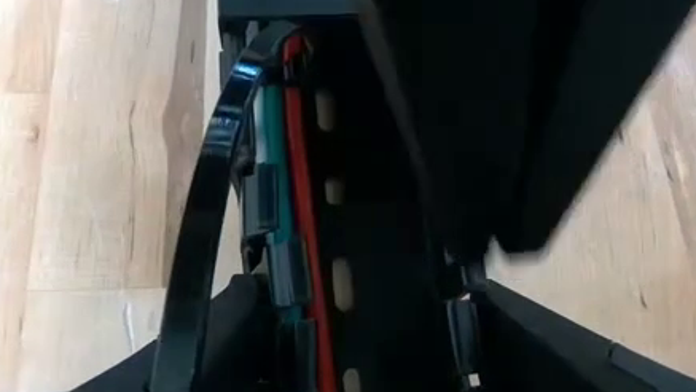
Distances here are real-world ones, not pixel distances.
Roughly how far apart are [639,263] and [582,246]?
1.6 centimetres

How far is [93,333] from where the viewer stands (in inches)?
4.75

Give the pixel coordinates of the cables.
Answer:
(303,187)

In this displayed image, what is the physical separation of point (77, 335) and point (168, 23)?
92 millimetres

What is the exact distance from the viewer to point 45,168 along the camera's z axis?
0.440 feet

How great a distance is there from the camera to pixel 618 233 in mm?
143

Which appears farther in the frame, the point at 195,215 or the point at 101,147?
the point at 101,147

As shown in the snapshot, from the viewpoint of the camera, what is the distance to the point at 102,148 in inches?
5.41

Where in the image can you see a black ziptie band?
(211, 193)

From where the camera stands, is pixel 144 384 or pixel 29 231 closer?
pixel 144 384

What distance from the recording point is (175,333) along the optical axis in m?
0.064

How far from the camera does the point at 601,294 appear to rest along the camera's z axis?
13.6 cm

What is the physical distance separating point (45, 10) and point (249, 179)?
0.330ft

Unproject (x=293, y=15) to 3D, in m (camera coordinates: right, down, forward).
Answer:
(-0.012, -0.039, 0.113)

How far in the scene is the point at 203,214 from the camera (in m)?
0.076

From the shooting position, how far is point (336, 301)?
0.367 ft

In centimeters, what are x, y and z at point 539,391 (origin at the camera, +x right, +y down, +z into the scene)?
(2.9, 2.9, 7.7)

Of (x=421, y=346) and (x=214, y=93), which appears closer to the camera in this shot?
(x=421, y=346)

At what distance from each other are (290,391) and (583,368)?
50 mm
